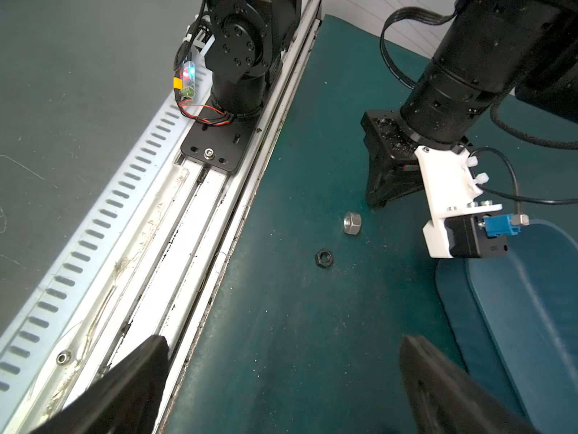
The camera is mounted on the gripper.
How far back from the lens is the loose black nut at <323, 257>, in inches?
11.5 inches.
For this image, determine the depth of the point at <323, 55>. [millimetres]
426 millimetres.
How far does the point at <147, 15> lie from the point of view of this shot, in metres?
0.362 metres.
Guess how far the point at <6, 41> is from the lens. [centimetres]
28.9 centimetres.
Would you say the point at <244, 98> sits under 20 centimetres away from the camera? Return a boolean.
False
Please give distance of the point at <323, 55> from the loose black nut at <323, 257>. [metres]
0.338 metres.
